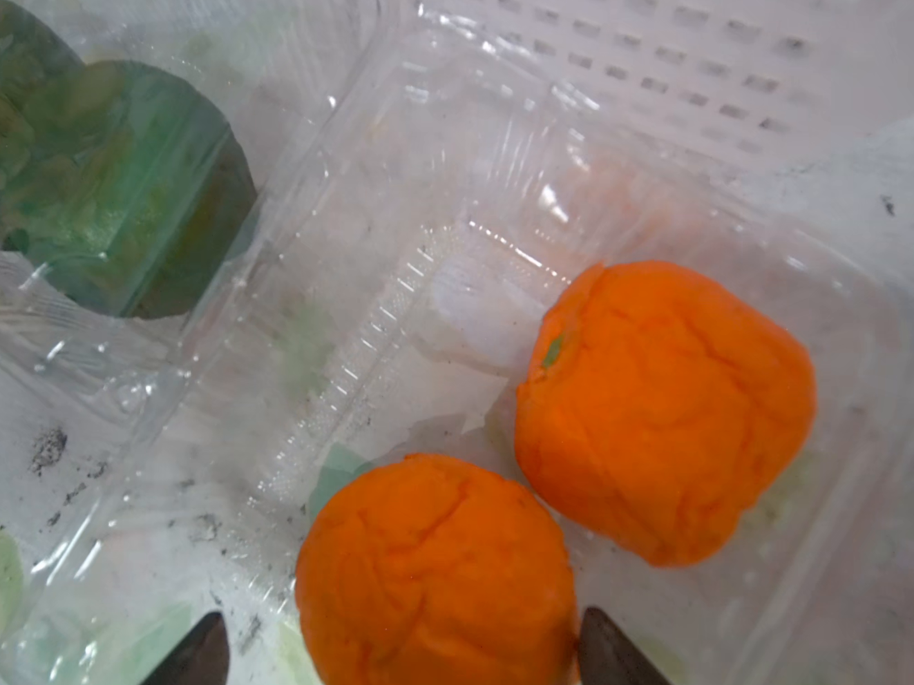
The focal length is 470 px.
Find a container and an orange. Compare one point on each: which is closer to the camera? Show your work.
Container: pixel (256, 17), depth: about 19.1 cm
Orange: pixel (436, 596), depth: about 9.7 cm
Comparison: 9.7 < 19.1
Answer: orange
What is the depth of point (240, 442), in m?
0.165
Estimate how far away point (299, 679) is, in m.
0.150
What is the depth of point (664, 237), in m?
0.154
